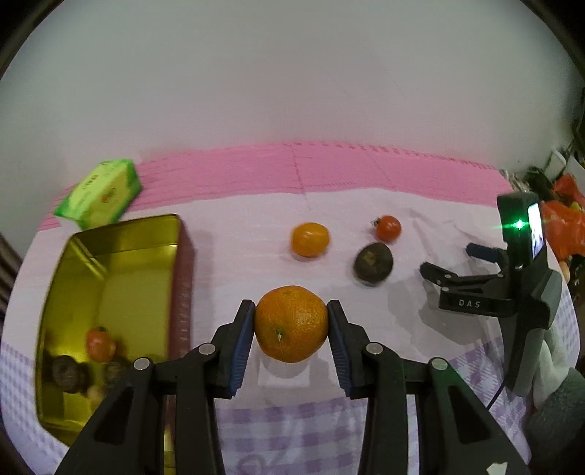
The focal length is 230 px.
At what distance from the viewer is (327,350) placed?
6.97 inches

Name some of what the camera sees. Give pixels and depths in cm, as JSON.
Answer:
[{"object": "open gold toffee tin", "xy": [110, 292], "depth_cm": 18.9}, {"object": "mandarin", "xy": [291, 323], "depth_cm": 9.9}]

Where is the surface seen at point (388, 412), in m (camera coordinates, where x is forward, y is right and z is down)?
(0.045, 0.026, 0.045)

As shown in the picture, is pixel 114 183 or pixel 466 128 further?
pixel 466 128

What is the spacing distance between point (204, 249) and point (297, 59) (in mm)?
321

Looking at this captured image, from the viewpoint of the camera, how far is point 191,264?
0.674 ft

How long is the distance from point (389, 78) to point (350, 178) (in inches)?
8.62

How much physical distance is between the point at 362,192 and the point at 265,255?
6.67 inches

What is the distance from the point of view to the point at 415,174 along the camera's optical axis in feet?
1.181

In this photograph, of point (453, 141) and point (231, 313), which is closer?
point (231, 313)

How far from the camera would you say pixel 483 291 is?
144 millimetres

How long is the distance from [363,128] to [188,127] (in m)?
0.326

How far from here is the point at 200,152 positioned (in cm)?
36.4

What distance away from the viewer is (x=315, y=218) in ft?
0.892

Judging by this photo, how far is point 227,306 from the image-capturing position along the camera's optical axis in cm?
19.8

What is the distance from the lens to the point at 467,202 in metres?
0.333

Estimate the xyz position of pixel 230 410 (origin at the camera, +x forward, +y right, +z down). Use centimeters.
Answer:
(13.9, -4.8, 12.8)

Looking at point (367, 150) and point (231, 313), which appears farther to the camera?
point (367, 150)
